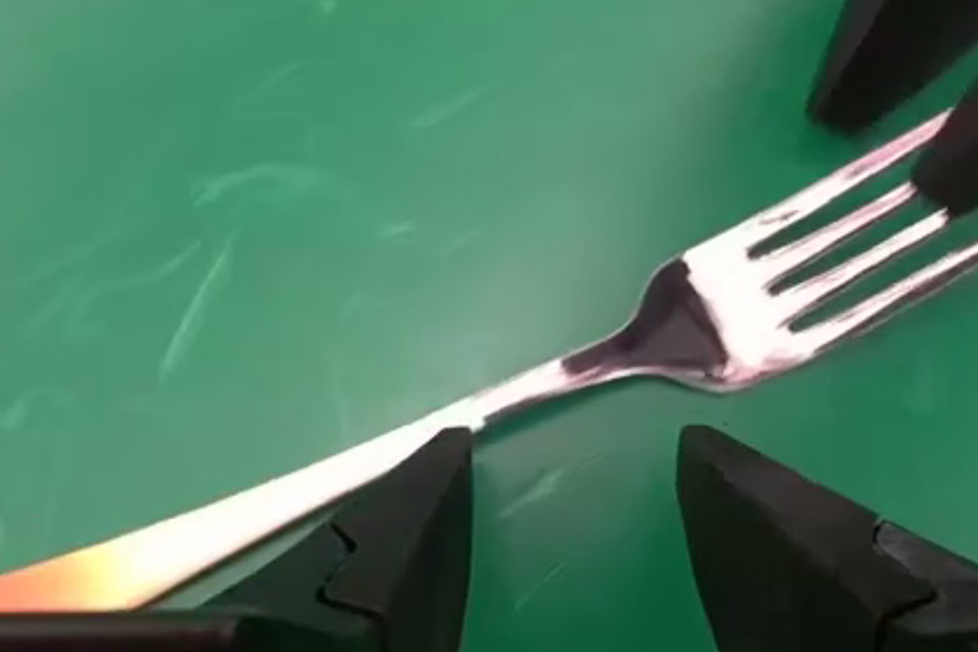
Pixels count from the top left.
Input: How far does the hand need to go straight ahead to be even with the fork near (715, 337)?
Output: Around 2 cm forward.
Input: In the gripper's frame of reference, is the fork near (715, 337) up or down from the jaws' axis, and how much?
Output: You need 1 cm up.
